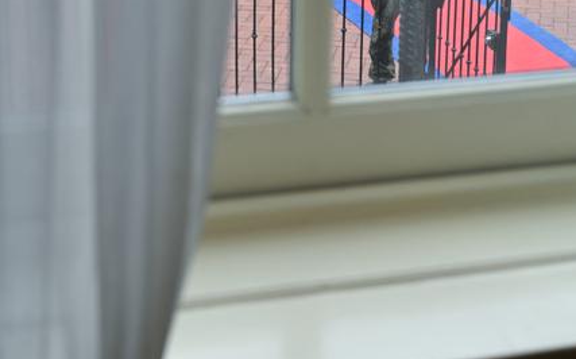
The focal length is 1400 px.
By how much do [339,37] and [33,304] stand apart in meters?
0.57

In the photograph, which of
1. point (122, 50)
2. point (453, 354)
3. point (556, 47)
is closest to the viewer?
point (122, 50)

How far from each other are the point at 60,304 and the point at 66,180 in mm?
103

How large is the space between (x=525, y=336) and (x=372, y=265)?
0.19 m

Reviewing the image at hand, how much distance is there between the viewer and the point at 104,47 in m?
1.09

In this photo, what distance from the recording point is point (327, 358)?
53.9 inches

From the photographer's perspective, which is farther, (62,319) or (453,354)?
(453,354)

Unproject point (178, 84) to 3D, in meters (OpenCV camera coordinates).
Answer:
(-0.09, -0.07, 1.12)

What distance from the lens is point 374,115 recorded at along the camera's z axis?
158 cm

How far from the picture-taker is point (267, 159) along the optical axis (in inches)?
61.7

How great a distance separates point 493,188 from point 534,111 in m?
0.10

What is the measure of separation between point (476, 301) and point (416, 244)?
114 mm

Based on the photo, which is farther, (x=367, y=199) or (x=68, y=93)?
(x=367, y=199)

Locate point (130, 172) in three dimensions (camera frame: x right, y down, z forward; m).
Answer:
(-0.12, -0.01, 1.13)

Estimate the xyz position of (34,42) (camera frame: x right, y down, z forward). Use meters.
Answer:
(-0.19, -0.10, 1.08)

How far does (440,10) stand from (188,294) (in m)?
0.44

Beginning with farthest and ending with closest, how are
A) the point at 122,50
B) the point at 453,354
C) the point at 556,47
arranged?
the point at 556,47 → the point at 453,354 → the point at 122,50

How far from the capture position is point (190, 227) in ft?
3.87

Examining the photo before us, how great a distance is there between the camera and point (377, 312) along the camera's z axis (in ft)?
4.74

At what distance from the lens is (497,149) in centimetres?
165

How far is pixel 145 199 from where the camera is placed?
44.8 inches

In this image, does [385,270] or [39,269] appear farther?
[385,270]

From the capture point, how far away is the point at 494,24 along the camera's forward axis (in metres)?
1.62
